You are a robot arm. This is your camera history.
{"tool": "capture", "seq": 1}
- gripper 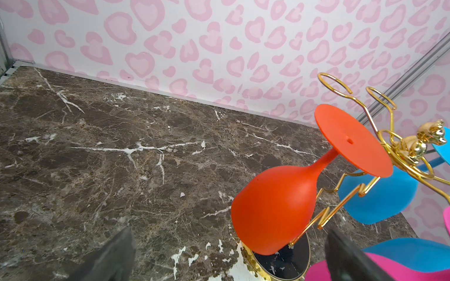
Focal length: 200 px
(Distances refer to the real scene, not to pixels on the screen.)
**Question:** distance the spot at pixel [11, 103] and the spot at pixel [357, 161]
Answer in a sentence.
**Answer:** The distance is about 57.9 centimeters.

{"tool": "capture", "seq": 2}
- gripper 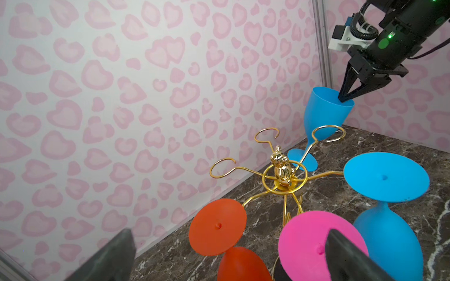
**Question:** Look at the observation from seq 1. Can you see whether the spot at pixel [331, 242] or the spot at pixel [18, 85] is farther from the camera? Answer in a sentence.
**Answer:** The spot at pixel [18, 85] is further.

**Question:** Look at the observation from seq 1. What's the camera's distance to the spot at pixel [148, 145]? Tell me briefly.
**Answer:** Roughly 45.2 centimeters from the viewpoint.

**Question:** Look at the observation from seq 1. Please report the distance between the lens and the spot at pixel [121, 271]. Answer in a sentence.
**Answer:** Its depth is about 8.7 centimeters.

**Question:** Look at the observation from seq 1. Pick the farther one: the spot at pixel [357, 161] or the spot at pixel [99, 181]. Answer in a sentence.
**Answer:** The spot at pixel [99, 181] sits farther back.

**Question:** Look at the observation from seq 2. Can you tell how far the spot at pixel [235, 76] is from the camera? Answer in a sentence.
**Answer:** That's 68.4 centimeters.

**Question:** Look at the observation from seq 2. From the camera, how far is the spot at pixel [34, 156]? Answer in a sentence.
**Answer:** I'd estimate 50.6 centimeters.

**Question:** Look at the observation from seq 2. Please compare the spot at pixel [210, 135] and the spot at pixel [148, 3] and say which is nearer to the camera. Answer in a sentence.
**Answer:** That would be the spot at pixel [148, 3].

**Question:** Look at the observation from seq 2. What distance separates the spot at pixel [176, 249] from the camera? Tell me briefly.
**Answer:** Looks like 63.2 centimeters.

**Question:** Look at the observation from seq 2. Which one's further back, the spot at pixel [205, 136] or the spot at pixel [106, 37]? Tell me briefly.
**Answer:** The spot at pixel [205, 136].

